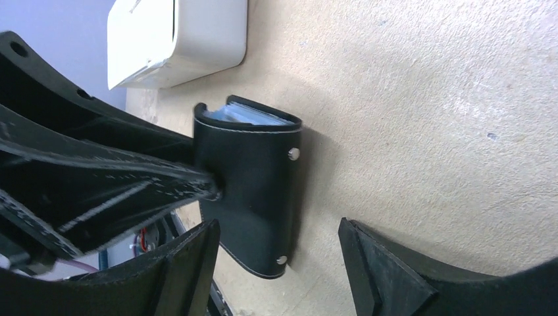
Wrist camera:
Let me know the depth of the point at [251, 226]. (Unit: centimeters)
About 17.1 cm.
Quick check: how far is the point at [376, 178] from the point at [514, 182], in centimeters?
About 5.5 cm.
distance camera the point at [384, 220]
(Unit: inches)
About 5.5 in.
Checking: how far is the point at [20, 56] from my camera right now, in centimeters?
About 13.5 cm.
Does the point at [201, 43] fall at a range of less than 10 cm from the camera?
No.
